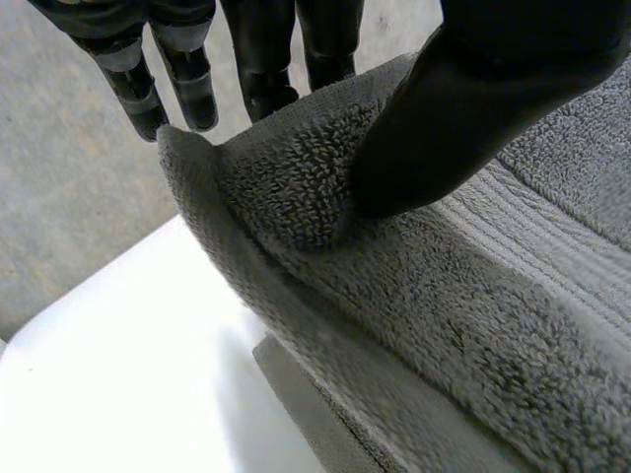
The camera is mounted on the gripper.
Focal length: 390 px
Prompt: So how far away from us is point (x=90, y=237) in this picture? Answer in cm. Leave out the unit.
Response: 55.3

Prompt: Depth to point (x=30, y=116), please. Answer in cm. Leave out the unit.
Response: 48.7

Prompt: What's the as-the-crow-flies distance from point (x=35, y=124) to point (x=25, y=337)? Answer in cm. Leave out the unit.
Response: 27.5

